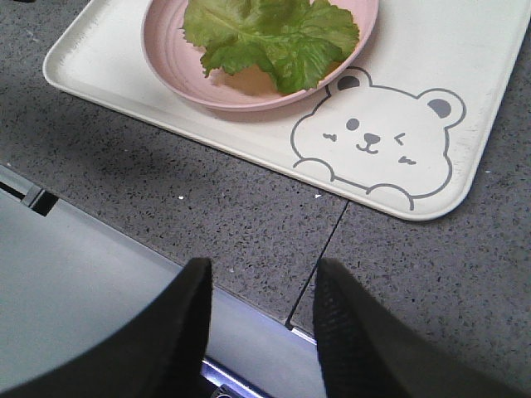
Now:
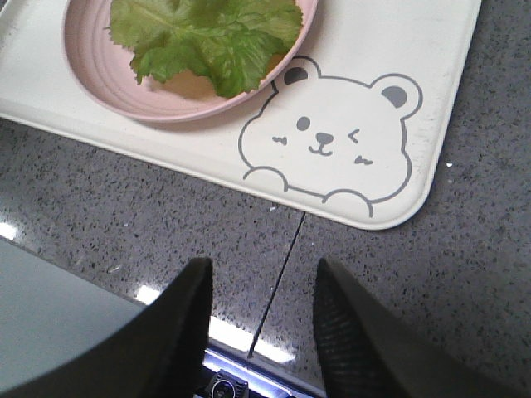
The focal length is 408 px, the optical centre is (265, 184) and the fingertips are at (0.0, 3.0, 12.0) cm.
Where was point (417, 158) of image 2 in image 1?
[457, 162]
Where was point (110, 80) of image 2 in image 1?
[179, 73]
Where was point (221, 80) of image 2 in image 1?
[282, 79]
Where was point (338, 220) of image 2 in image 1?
[381, 209]
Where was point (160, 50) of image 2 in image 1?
[231, 48]
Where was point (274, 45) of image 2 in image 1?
[334, 52]
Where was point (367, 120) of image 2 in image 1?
[412, 126]
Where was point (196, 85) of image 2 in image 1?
[256, 84]
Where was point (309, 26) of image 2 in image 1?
[366, 42]
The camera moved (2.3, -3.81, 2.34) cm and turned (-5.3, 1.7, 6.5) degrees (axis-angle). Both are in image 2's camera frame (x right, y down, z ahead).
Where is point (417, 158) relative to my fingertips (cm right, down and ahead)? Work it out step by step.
Match in image 1: (457, 162)
Lens distortion: small
Corrected for the turn = (457, 162) rotated by (5.3, -1.7, -6.5) degrees = (439, 103)
Disparity in y = 103 − 158 = -55 px
Pixels from centre = 103 − 184 = -81 px
Depth = (focal length × move down − pixels from centre × move ahead) / disparity = (408 × (-3.81) − (-81) × 2.34) / (-55) = (-1554.48 − (-189.54)) / (-55) = -1364.94 / (-55) = 24.8 cm
Right of the camera = (x − centre x) × depth / focal length = (417 − 265) × 24.8 / 408 = 9.2 cm
Down from the camera = (y − centre y) × depth / focal length = (158 − 184) × 24.8 / 408 = -1.6 cm
Offset = (right, down, depth) − fingertips = (9.2, -1.6, 24.8) − (0.0, 3.0, 12.0) = (9.2, -4.6, 12.8) cm
Is that point where the fingertips would close? no
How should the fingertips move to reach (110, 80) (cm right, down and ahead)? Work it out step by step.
Match in image 1: (179, 73)
Lens distortion: small
Corrected for the turn = (179, 73) rotated by (5.3, -1.7, -6.5) degrees = (149, 42)
Disparity in x = 149 − 110 = 39 px
Pixels from centre = 149 − 265 = -116 px
Depth = (focal length × move right − pixels from centre × move ahead) / disparity = (408 × 2.3 − (-116) × 2.34) / 39 = (938.4 − (-271.44)) / 39 = 1209.84 / 39 = 31.0 cm
Right of the camera = (x − centre x) × depth / focal length = (110 − 265) × 31.0 / 408 = -11.8 cm
Down from the camera = (y − centre y) × depth / focal length = (80 − 184) × 31.0 / 408 = -7.9 cm
Offset = (right, down, depth) − fingertips = (-11.8, -7.9, 31.0) − (0.0, 3.0, 12.0) = (-11.8, -10.9, 19.0) cm
Is that point where the fingertips would close? no
